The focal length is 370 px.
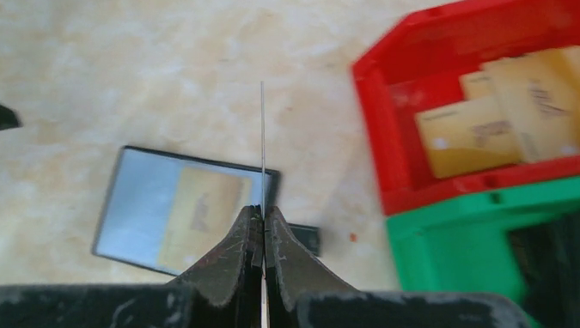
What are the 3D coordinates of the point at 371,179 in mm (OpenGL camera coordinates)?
(64, -13, -299)

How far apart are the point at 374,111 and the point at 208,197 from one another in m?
0.150

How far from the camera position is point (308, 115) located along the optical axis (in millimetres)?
322

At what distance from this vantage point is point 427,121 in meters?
0.294

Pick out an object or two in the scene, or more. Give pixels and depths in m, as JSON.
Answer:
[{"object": "green bin", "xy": [458, 221], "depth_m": 0.224}, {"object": "red bin", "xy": [389, 134], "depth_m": 0.261}]

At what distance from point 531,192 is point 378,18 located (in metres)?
0.201

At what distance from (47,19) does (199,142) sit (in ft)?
0.843

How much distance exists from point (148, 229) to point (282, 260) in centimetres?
25.5

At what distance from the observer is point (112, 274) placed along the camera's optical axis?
321mm

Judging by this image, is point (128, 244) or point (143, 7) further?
point (143, 7)

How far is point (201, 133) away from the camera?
33.7 cm

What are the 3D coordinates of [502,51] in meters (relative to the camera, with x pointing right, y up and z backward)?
(0.158, 0.084, -0.283)

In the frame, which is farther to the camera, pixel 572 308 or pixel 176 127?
pixel 176 127

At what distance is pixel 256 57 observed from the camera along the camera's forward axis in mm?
346

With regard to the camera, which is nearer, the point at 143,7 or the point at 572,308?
the point at 572,308

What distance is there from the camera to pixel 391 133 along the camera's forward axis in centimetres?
26.0

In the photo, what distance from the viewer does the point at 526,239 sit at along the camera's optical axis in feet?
0.854

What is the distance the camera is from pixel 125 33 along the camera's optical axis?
0.383m
